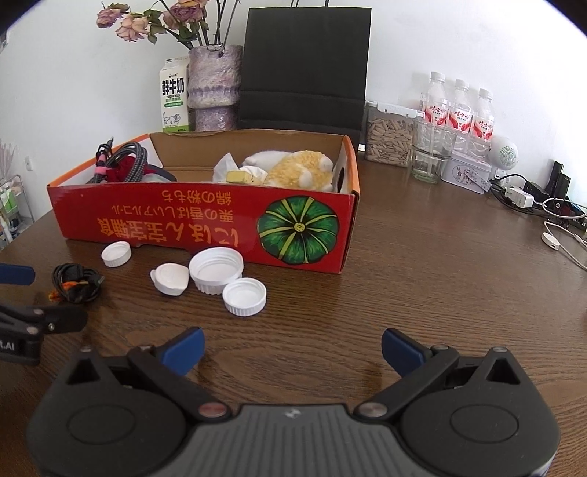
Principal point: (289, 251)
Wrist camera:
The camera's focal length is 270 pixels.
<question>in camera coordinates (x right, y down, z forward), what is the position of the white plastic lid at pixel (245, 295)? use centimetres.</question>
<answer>(-3.3, 2.0, 18.2)</answer>
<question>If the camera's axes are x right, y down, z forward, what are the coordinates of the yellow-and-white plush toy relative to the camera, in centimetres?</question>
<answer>(0.9, -9.4, 25.7)</answer>
